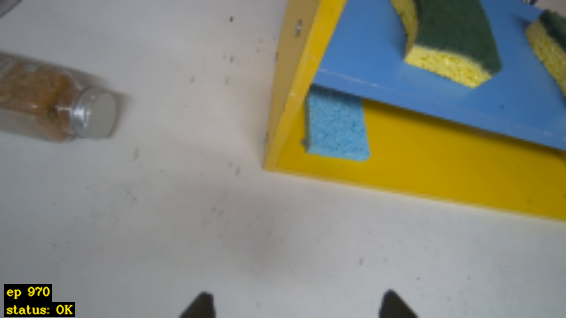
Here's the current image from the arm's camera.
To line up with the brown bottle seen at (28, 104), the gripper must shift left.
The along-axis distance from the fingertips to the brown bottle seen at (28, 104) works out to 4.9 inches.
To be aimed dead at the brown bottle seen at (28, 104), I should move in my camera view up.
